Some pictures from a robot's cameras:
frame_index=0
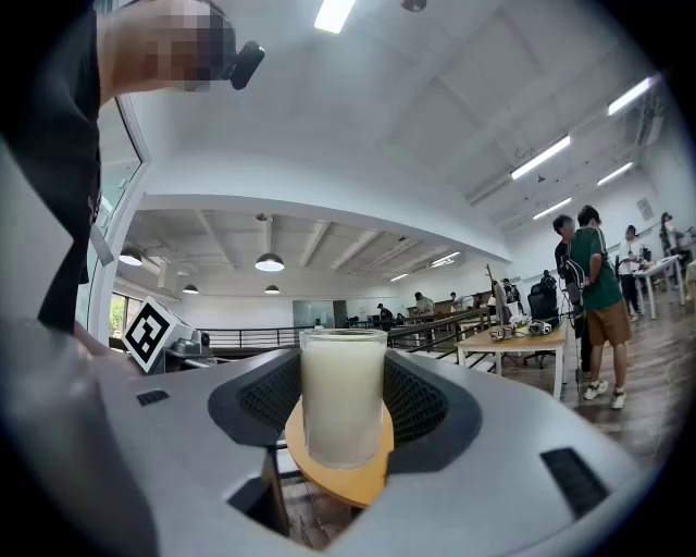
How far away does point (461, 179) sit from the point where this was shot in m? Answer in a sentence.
The distance from the camera to point (461, 179) is 2.81 m.
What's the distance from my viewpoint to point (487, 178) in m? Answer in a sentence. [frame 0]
The range from the camera to point (487, 178) is 2.62 m.
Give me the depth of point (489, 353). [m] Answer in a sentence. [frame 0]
The depth of point (489, 353) is 2.18 m.
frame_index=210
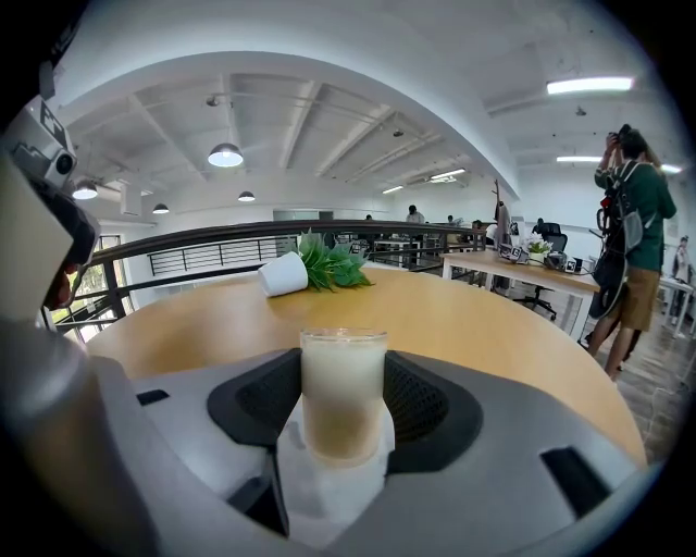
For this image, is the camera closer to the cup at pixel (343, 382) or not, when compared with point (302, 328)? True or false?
True.
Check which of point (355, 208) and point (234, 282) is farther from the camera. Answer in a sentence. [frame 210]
Of the two, point (355, 208) and point (234, 282), the farther is point (355, 208).
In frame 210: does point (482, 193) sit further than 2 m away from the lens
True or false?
True.
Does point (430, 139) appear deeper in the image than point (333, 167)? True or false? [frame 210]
False.
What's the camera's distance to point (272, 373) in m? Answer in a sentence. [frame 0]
Looking through the camera, point (272, 373) is about 0.07 m away.
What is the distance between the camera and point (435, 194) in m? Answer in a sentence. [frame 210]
The distance from the camera to point (435, 194) comes out to 5.36 m.
